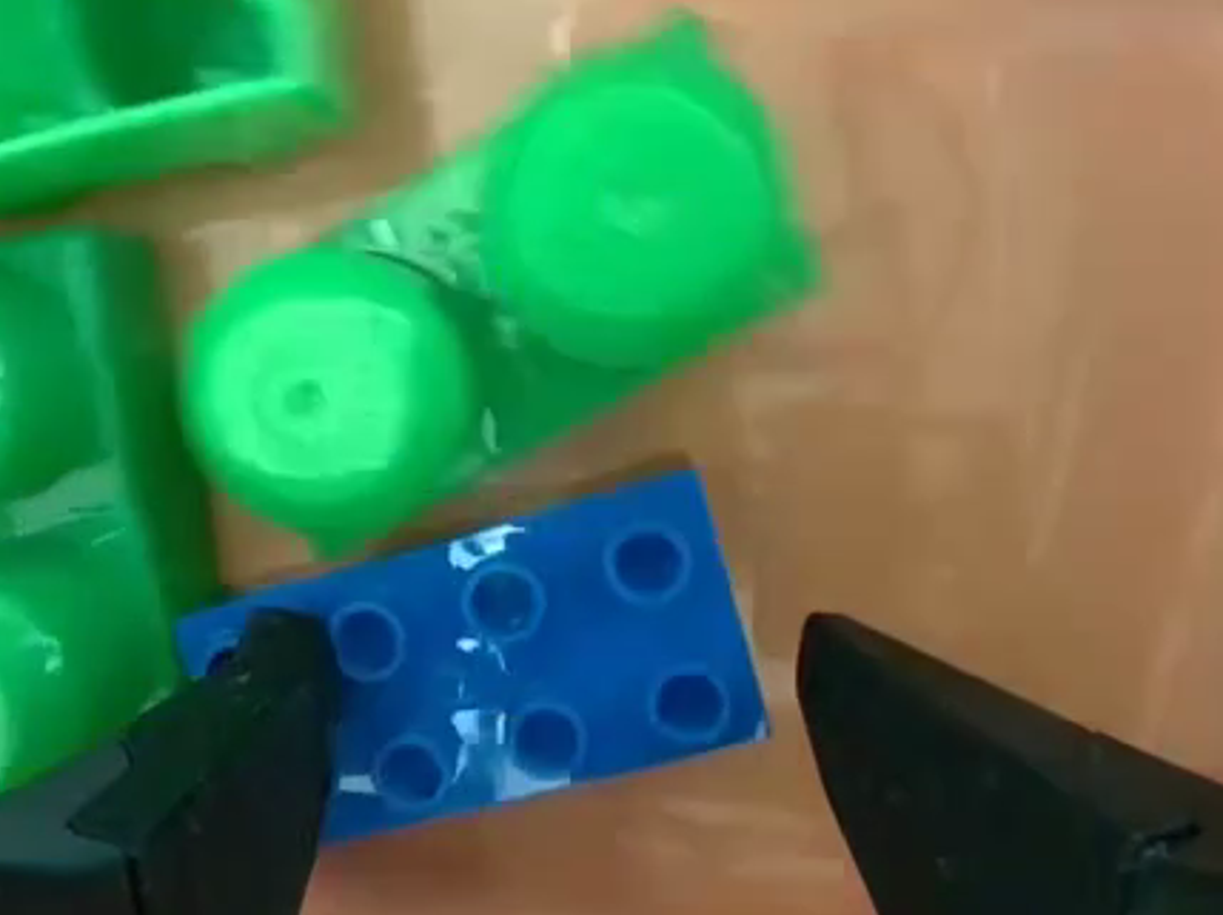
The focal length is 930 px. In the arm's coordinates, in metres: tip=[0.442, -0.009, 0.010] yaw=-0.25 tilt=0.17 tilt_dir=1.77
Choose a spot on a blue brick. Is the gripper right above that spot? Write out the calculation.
Blue brick: at (563, 608)
Going straight down, the gripper lands at: (572, 675)
Gap right in the picture ≈ -0.002 m
Gap up in the picture ≈ 0.012 m
Picture right, in the arm's axes = (cos(yaw), sin(yaw)) = (cos(-0.25), sin(-0.25)) = (0.969, -0.247)
Picture up, in the arm's axes = (-sin(yaw), cos(yaw)) = (0.247, 0.969)
Move = gap right × picture right + gap up × picture up = -0.002 × (0.969, -0.247) + 0.012 × (0.247, 0.969) = (0.001, 0.012) m
New position = tip + move = (0.442, -0.009) + (0.001, 0.012) = (0.443, 0.003) m
Distance to move = √(0.001² + 0.012²) = 0.012 m
Lined up (within 0.02 m)? 0.012 < 0.02, so yes
